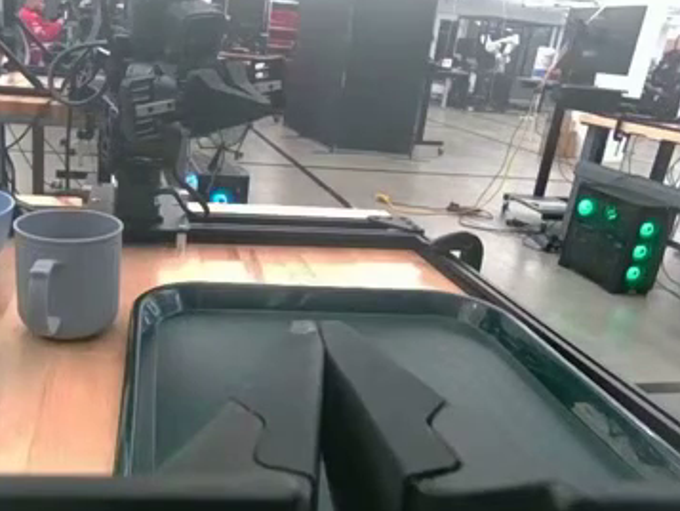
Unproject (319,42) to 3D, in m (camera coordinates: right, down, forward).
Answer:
(-0.190, -1.748, 5.050)

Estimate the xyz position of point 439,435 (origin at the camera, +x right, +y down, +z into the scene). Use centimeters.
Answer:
(1.0, 1.9, 6.8)

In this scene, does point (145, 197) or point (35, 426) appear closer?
point (35, 426)

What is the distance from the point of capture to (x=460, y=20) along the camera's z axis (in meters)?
5.084

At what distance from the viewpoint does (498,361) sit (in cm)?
57.6

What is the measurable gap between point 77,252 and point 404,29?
16.208ft

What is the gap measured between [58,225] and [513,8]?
17.512 feet

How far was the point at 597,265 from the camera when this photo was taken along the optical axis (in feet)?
11.765

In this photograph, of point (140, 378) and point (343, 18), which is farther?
point (343, 18)

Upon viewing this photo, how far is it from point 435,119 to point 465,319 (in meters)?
5.052

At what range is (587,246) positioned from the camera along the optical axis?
365.9cm

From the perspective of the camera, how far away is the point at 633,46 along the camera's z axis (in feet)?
12.373

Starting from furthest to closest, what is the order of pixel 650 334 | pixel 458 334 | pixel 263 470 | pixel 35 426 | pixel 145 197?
pixel 650 334
pixel 145 197
pixel 458 334
pixel 35 426
pixel 263 470

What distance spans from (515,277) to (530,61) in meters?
2.537

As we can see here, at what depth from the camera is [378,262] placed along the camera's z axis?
792 mm

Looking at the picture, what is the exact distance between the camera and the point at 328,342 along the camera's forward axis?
0.314ft

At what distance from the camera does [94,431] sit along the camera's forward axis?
37.7cm

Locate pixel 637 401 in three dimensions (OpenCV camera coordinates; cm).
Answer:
(22.3, 11.1, 50.1)

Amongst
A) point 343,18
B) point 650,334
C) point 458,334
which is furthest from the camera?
point 343,18

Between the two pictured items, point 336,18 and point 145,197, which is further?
point 336,18

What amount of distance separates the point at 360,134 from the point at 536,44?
1.605 m

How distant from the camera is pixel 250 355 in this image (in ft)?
1.654

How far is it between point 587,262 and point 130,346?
3543mm
